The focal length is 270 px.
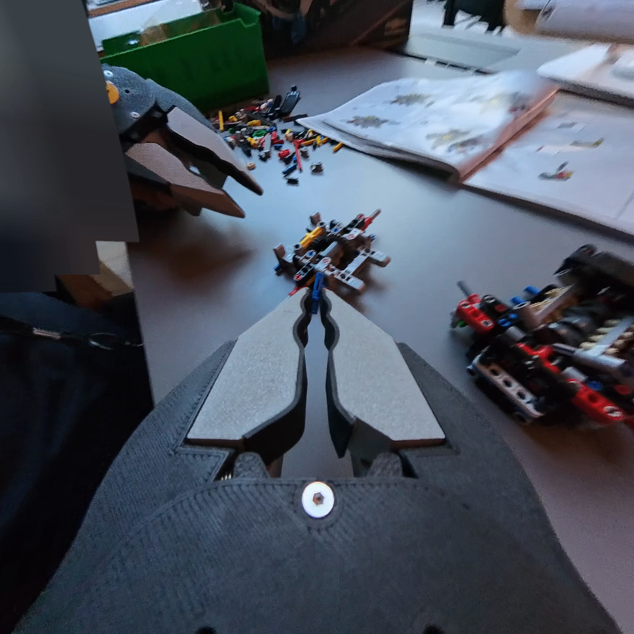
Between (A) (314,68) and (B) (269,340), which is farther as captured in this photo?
(A) (314,68)

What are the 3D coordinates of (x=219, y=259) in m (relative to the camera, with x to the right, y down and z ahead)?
(-0.097, -0.058, 0.266)

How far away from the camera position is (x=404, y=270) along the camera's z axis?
0.224 metres

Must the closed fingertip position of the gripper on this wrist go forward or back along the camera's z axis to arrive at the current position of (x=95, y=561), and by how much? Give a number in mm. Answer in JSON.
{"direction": "back", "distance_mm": 108}

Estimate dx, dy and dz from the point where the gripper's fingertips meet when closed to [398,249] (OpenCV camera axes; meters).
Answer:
(0.074, -0.047, 0.086)

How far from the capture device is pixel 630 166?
0.811 ft

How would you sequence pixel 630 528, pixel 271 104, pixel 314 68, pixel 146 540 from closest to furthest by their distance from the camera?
pixel 146 540, pixel 630 528, pixel 271 104, pixel 314 68

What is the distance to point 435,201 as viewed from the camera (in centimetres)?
26.8

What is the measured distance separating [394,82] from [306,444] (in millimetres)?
569

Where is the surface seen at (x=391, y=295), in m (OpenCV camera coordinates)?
(0.059, -0.018, 0.212)

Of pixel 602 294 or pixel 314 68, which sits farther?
pixel 314 68

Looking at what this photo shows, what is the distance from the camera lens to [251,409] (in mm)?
71

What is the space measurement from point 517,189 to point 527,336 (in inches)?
7.09

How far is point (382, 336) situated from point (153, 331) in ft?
0.677

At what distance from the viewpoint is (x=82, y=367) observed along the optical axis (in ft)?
0.761

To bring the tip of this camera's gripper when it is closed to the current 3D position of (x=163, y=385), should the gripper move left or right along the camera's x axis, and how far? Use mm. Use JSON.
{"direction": "left", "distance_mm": 112}

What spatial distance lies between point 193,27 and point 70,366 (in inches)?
28.09

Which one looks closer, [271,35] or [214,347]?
[214,347]

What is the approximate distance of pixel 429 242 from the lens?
23.8cm

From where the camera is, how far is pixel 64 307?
0.283 meters

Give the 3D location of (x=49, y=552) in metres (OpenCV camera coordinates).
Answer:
(-0.185, 0.163, 0.184)

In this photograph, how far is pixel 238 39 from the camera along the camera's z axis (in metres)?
0.444

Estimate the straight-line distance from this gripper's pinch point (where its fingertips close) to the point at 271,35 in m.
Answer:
0.798

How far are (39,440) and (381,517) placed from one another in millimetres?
254

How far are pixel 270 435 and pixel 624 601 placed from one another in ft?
0.552

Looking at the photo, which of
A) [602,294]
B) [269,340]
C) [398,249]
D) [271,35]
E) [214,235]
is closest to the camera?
[269,340]

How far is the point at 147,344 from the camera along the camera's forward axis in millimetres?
218
